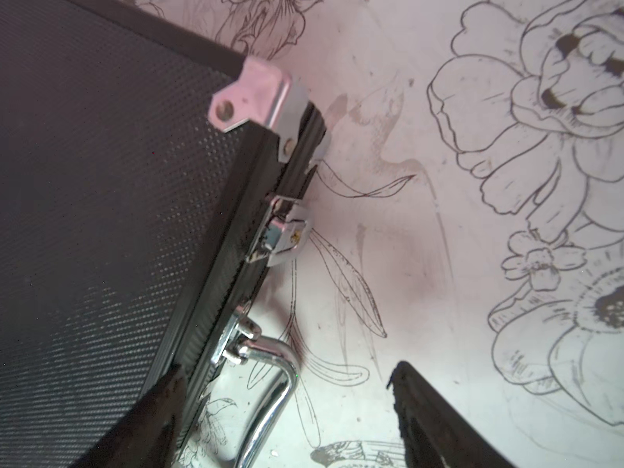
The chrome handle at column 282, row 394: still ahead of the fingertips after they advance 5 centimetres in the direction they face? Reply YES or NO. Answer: NO
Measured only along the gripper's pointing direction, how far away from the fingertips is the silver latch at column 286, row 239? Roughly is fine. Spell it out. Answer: three centimetres
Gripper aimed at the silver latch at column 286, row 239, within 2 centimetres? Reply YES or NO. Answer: NO
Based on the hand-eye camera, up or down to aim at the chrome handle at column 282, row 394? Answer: down
